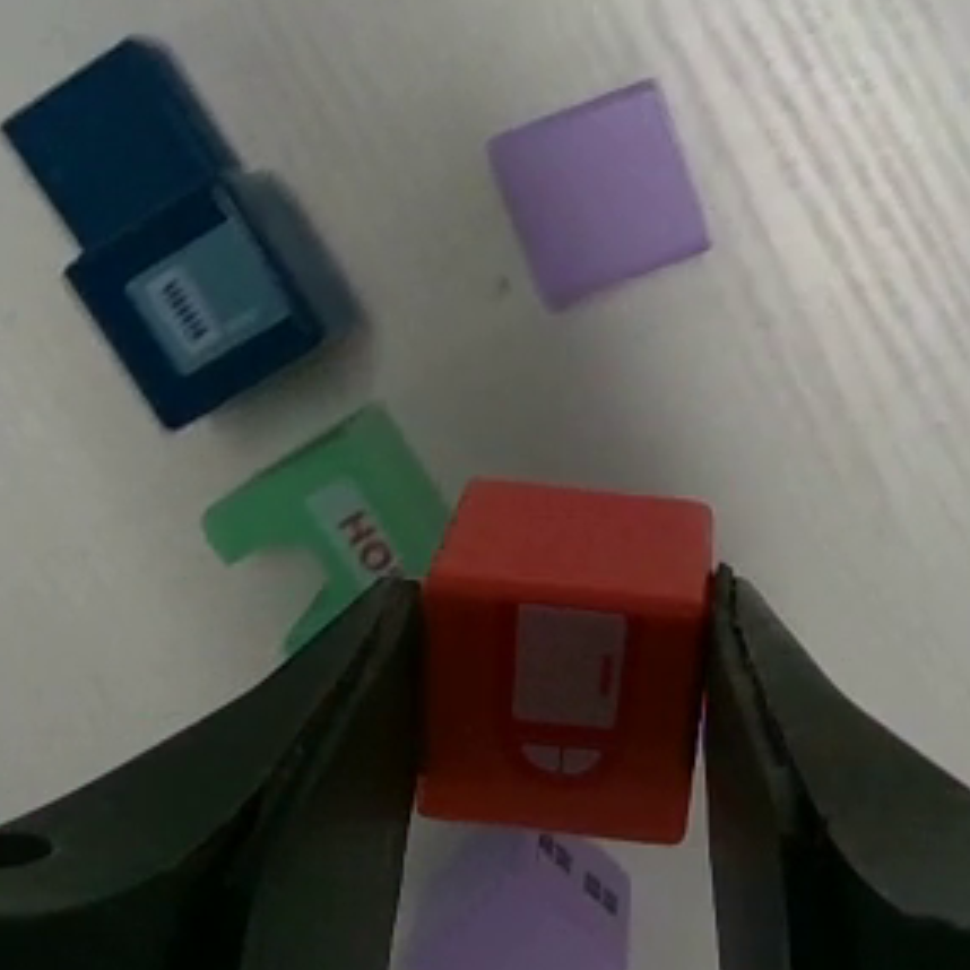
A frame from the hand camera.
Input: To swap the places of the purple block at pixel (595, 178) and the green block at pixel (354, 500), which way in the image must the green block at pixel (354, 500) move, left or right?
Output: Right.
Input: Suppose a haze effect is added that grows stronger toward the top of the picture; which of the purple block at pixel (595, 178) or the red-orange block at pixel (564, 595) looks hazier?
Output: The purple block.
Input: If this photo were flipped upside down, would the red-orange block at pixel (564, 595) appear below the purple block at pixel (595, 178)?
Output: No.
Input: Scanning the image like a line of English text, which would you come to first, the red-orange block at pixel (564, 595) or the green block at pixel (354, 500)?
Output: The green block.
